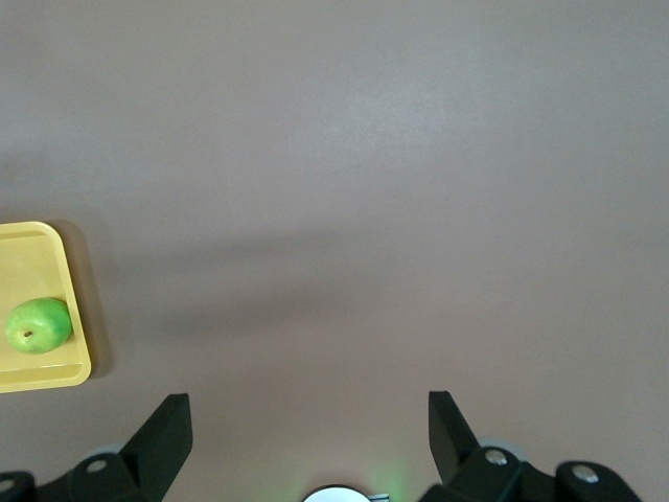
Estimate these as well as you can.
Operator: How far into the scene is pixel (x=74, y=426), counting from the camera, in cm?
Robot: 68.8 cm
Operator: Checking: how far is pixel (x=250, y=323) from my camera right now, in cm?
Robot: 64.7 cm
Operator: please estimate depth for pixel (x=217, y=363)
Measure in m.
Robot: 0.663 m
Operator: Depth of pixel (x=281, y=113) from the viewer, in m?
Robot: 0.579 m
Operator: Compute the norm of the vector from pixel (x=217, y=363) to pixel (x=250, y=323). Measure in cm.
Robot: 9.0 cm
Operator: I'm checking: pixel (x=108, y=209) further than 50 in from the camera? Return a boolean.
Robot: false
